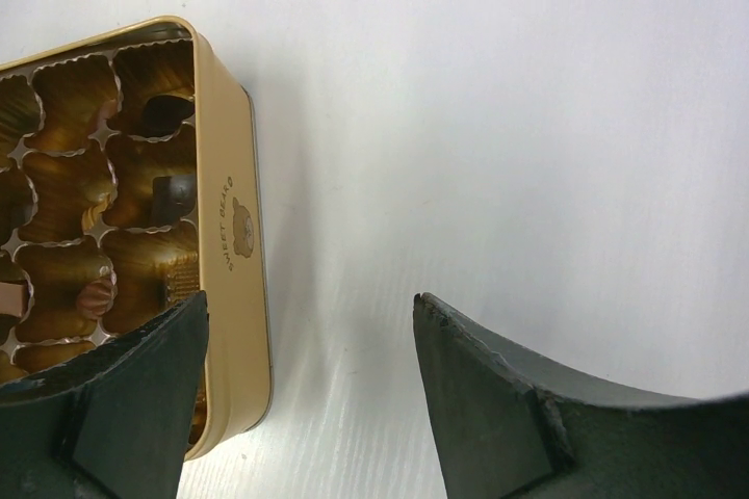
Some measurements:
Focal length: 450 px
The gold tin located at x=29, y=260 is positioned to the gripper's left.
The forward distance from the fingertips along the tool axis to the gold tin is 45 mm.
